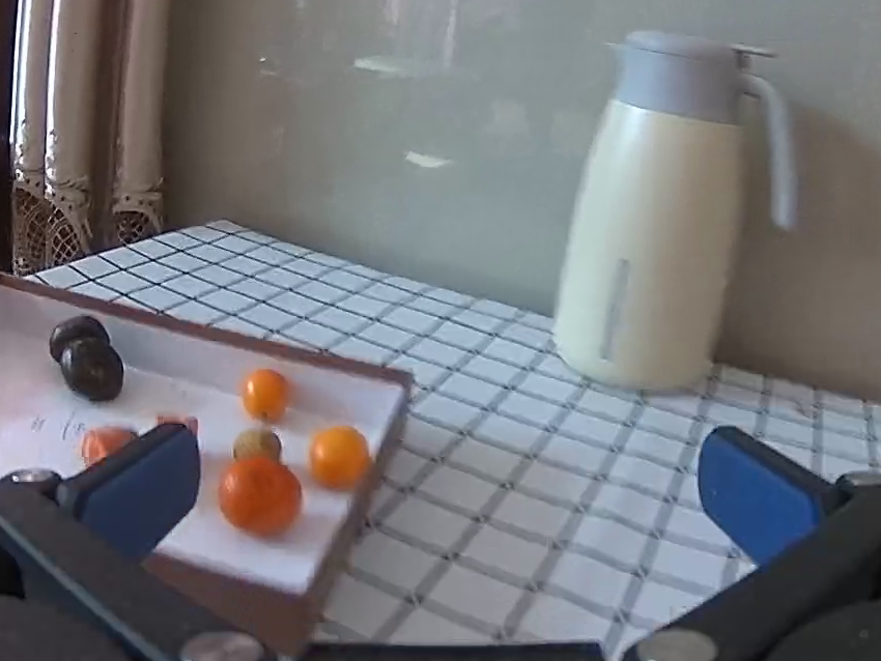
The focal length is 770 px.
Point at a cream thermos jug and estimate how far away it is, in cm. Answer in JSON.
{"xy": [657, 206], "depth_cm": 55.6}
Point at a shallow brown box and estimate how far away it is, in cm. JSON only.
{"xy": [12, 417], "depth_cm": 42.5}
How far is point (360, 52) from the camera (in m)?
0.789
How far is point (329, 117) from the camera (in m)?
0.819
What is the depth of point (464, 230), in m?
0.775
